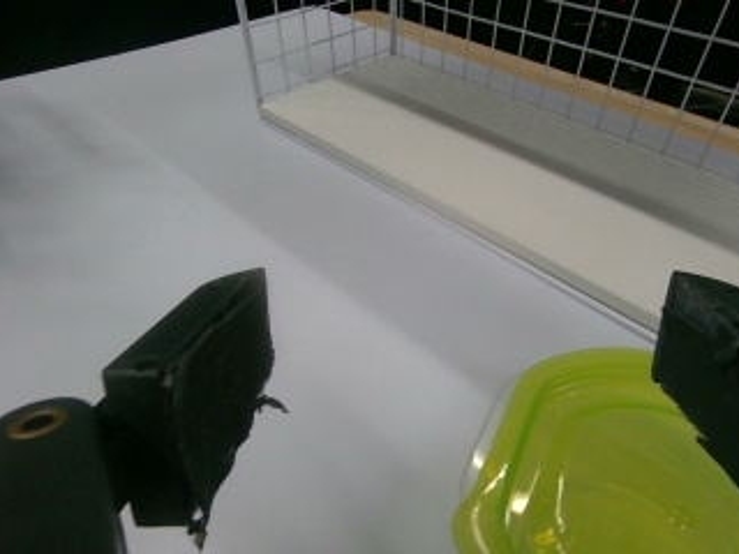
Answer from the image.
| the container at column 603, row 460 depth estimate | 18 cm. |
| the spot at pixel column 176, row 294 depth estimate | 27 cm. |
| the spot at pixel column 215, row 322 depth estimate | 8 cm. |
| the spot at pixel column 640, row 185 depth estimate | 31 cm. |
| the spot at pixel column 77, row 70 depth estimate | 49 cm. |
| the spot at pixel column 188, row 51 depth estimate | 52 cm. |
